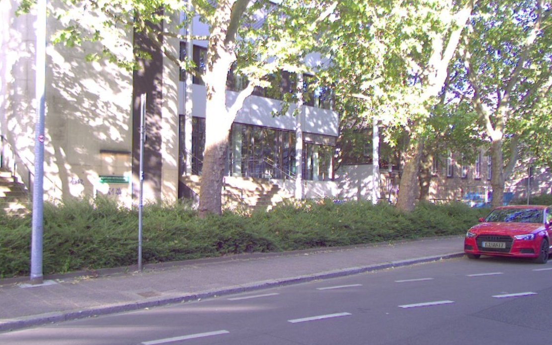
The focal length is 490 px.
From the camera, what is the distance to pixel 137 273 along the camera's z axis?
8.69m

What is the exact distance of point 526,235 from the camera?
12.8 metres

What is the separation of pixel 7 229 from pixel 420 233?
13.0 meters

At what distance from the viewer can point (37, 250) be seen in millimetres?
7452

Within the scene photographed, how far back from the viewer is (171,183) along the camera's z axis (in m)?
19.4

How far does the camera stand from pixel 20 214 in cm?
900

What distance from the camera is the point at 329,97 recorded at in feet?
134

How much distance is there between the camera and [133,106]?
18.2 m

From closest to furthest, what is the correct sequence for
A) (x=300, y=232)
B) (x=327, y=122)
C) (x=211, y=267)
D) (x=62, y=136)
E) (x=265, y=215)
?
(x=211, y=267) → (x=300, y=232) → (x=265, y=215) → (x=62, y=136) → (x=327, y=122)

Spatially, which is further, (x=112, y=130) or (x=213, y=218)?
(x=112, y=130)

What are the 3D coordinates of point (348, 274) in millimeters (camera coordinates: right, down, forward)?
(1475, 2031, 10474)

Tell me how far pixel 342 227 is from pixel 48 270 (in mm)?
8851

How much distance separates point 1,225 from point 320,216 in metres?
9.16

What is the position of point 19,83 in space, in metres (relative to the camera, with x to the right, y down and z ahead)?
(-8.51, -2.86, 15.59)

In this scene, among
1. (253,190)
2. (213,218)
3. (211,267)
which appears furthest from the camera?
(253,190)

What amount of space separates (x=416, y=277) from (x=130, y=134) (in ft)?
38.9

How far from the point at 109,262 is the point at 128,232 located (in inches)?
34.6

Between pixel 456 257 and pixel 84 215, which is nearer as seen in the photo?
pixel 84 215

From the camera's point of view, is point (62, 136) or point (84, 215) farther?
point (62, 136)

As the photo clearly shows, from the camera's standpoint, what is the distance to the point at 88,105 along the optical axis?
16.8 m

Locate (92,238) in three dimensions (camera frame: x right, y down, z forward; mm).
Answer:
(-3439, 1182, 8895)

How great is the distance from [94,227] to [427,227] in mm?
11855

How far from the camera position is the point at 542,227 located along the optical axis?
1307 centimetres
